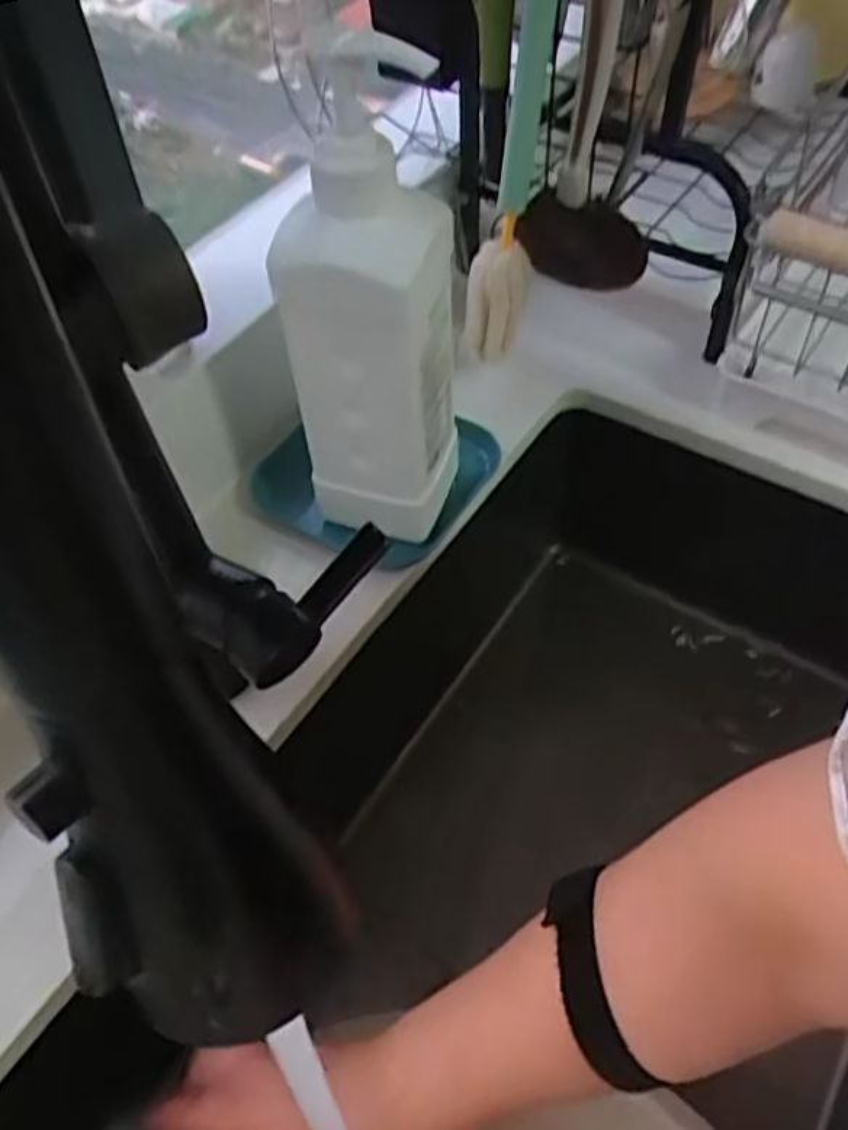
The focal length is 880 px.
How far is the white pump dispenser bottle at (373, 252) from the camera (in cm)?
47.1
